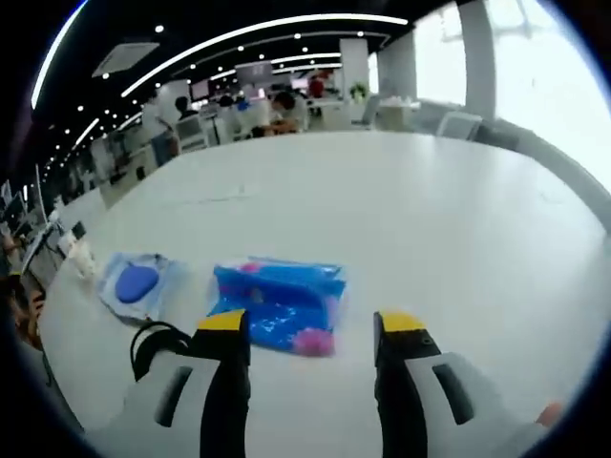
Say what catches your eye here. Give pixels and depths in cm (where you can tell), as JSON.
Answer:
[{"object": "coiled black cable", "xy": [153, 345]}, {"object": "table", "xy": [458, 219], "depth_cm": 28.1}, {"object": "pouch", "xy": [137, 283]}, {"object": "blue packet", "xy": [277, 301], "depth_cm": 18.4}]

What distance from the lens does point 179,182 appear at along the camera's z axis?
1.907ft

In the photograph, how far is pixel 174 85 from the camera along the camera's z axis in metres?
3.573

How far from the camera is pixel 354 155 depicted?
0.564 m

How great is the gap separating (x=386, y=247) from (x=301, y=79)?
5.770 m

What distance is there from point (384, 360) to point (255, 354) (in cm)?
13.9

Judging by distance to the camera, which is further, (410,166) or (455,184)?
(410,166)

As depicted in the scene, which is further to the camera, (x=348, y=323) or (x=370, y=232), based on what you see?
(x=370, y=232)

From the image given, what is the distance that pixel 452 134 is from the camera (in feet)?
2.655

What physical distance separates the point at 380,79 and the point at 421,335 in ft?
20.111

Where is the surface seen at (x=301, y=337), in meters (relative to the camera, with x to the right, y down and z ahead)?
(-0.007, 0.098, 0.159)

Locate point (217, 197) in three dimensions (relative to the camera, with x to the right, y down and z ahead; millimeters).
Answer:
(-212, -63, 431)

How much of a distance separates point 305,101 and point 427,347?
310.0cm

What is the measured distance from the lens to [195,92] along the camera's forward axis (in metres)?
2.458

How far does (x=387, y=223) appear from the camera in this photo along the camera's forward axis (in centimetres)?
29.5

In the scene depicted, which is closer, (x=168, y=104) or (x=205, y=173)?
(x=205, y=173)

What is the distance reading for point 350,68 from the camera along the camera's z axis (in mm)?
4000

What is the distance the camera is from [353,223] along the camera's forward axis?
30.4 centimetres
